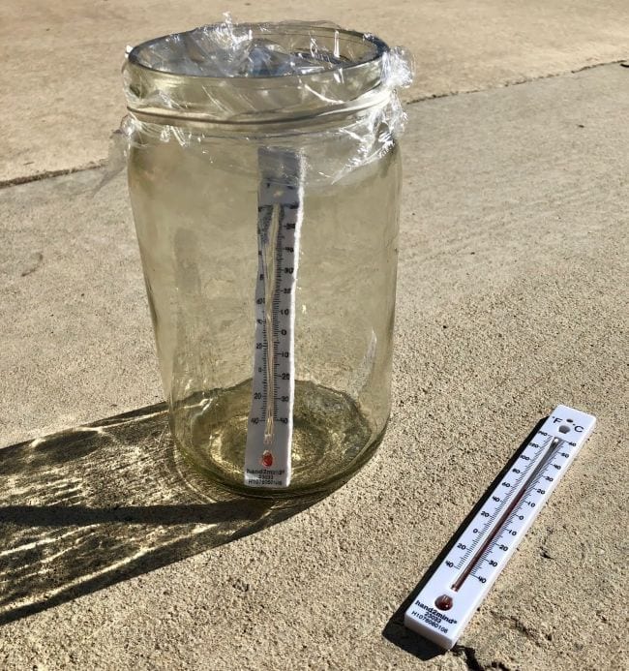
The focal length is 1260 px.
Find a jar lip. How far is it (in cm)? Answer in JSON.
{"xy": [268, 31], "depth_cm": 57.6}
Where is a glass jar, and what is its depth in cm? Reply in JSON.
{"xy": [239, 256], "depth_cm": 57.7}
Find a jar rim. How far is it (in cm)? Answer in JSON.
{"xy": [266, 88], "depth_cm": 48.9}
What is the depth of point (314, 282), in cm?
60.5
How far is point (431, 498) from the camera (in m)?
0.576
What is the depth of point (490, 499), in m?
0.569
